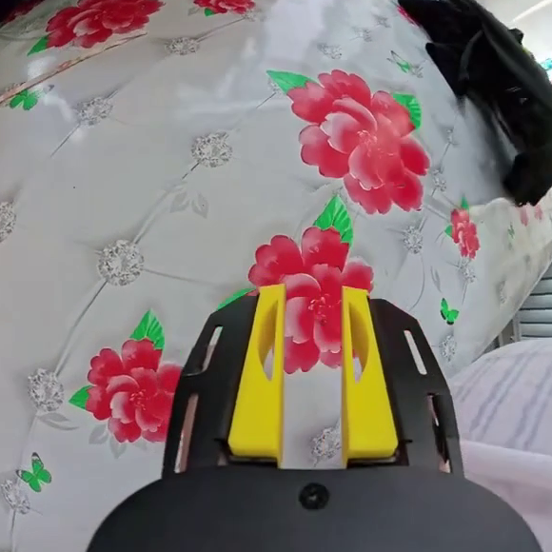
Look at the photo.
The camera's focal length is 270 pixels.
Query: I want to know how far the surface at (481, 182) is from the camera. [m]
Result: Roughly 0.415 m.
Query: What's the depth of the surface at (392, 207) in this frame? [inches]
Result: I'd estimate 12.7 in.
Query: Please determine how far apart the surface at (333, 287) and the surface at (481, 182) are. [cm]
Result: I'd say 41.9 cm.
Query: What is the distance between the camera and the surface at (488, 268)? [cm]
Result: Close to 39.0 cm.
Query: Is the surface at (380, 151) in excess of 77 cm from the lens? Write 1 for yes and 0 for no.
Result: 0
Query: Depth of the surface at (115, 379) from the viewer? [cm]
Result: About 20.6 cm from the camera.
